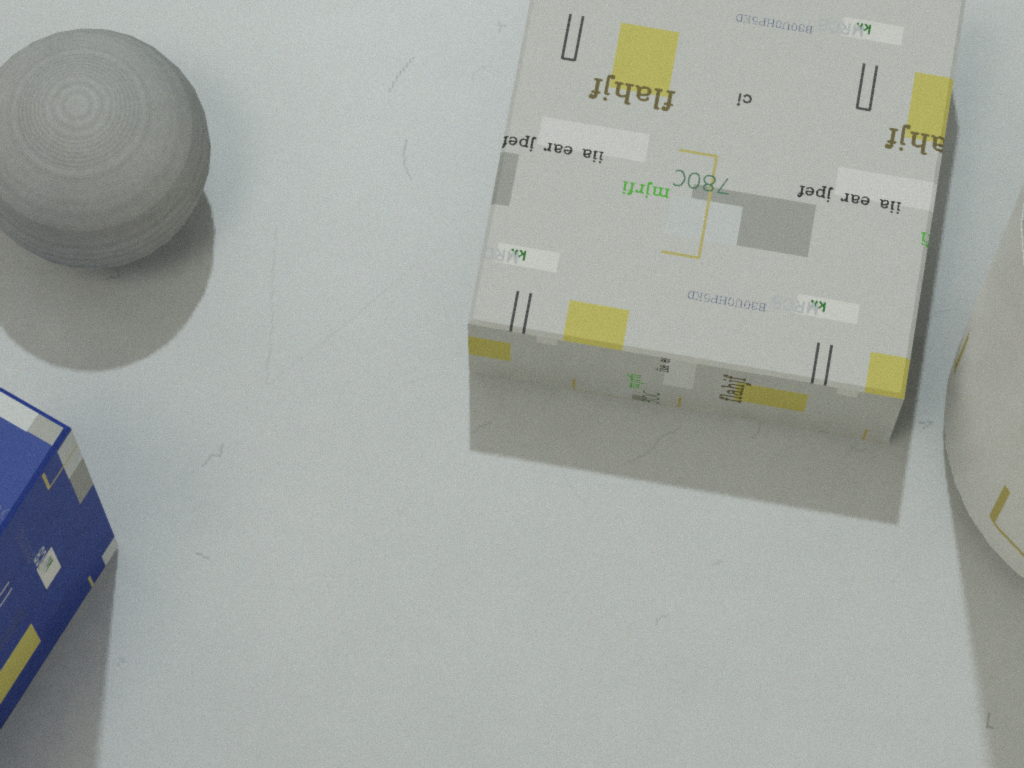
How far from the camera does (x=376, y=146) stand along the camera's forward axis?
667mm

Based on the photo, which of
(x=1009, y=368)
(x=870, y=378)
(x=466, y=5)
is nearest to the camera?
(x=1009, y=368)

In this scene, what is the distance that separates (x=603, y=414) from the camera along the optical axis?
2.138 ft

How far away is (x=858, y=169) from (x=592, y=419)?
0.066 meters

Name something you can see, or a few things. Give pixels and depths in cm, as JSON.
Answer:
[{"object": "ball", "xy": [98, 148], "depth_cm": 62.2}]

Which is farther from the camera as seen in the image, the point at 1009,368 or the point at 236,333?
the point at 236,333

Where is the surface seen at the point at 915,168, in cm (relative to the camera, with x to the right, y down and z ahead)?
(7.1, -3.8, 63.5)

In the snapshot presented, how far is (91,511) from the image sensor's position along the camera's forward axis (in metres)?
0.612

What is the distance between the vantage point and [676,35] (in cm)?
64.2

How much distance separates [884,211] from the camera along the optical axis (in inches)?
24.89

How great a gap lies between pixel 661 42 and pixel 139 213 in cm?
9.8

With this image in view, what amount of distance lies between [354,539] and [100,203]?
76 millimetres

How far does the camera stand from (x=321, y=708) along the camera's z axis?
63.5 centimetres

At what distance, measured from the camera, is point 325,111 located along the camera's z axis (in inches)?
26.33

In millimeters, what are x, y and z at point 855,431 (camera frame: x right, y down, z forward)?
(62, 9, 646)

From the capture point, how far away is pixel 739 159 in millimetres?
635

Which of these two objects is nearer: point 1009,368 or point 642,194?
point 1009,368
